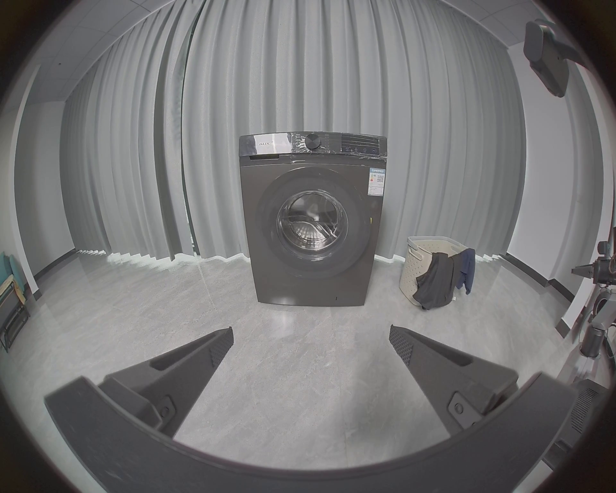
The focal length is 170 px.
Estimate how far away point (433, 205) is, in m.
1.16
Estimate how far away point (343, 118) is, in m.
0.94
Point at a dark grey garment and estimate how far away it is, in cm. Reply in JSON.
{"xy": [435, 285], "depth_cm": 68.4}
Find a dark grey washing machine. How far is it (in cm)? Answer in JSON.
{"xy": [313, 189], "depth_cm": 61.2}
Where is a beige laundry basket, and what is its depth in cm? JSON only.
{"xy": [420, 249], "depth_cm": 77.8}
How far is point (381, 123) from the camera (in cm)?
91.8
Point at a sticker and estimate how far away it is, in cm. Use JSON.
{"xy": [377, 175], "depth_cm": 59.4}
